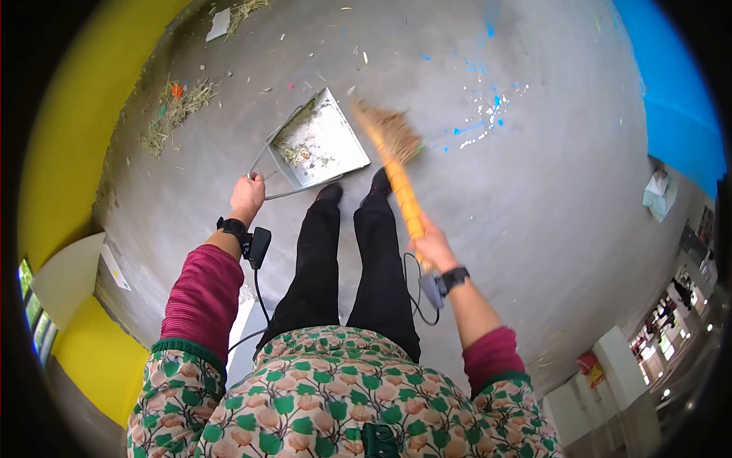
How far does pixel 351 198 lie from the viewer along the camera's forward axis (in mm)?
1016

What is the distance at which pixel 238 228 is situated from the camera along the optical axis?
13.45 inches

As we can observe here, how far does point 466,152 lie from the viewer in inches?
36.30

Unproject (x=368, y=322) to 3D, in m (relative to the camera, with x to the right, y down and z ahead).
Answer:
(-0.014, 0.189, 0.473)

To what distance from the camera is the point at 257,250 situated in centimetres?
35.2

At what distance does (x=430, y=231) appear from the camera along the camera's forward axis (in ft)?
1.588

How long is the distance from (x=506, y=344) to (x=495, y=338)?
0.074 ft

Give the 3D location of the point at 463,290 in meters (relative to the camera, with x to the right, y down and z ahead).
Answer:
(0.151, 0.098, 0.376)

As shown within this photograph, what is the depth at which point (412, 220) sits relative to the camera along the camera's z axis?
53.6cm

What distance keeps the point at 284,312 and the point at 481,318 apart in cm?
38.9

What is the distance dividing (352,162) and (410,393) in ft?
2.831

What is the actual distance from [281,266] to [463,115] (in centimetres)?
115.4

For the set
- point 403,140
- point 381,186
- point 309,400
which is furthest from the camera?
point 381,186

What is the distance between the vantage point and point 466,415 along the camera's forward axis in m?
0.162

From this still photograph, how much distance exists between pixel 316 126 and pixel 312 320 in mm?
734

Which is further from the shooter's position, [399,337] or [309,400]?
[399,337]

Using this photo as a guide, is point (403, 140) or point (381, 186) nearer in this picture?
point (403, 140)

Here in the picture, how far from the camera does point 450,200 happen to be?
1028mm

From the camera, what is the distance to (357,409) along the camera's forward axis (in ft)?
0.510

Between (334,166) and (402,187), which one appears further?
(334,166)

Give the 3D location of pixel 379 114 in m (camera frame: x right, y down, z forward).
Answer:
(0.015, -0.435, 0.778)

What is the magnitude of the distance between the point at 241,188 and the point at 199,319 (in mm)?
276

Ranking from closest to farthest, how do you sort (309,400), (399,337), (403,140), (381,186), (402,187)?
(309,400), (399,337), (402,187), (403,140), (381,186)
